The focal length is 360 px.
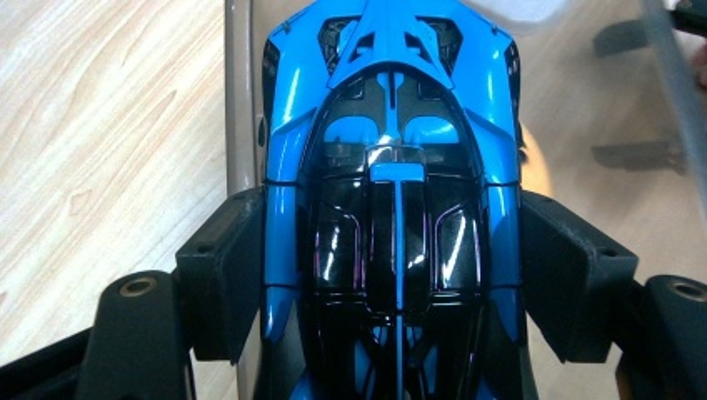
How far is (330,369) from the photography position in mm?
77

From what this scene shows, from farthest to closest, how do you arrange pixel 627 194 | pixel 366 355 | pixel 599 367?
1. pixel 627 194
2. pixel 599 367
3. pixel 366 355

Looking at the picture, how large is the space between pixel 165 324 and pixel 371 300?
0.039 meters

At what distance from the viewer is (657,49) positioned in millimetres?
273

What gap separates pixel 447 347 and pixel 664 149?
0.757ft

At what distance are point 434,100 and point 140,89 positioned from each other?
261 mm

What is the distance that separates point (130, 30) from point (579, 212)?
1.177 ft

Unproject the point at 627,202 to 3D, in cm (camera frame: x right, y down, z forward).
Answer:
(19.2, 0.1, 25.1)

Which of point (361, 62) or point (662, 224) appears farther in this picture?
point (662, 224)

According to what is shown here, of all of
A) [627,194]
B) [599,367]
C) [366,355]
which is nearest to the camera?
[366,355]

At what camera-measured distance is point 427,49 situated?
0.088 meters

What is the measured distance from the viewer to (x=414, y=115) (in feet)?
0.282

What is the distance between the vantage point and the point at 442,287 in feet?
0.256

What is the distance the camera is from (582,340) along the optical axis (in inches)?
2.76

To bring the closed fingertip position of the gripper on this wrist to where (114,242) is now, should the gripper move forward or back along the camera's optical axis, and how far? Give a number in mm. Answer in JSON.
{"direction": "forward", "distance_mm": 134}

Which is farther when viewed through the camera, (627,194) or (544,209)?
(627,194)

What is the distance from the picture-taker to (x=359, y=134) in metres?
0.085

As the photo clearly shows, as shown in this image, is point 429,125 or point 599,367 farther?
point 599,367

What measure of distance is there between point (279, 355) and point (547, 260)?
6.1 centimetres

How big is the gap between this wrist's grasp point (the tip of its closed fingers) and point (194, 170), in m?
0.190

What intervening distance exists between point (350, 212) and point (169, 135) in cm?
23.0

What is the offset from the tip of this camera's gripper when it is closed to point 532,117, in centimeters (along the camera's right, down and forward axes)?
(12.1, -6.8, 15.0)

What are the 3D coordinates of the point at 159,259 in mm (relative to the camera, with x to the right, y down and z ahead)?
(-132, 40, 245)

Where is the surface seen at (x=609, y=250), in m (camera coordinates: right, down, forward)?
(0.048, 0.009, 0.067)

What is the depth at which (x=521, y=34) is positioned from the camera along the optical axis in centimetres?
27.6

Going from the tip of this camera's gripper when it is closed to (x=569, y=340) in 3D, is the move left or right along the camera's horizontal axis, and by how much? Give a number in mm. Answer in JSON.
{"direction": "right", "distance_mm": 33}

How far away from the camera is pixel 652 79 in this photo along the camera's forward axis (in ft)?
0.882
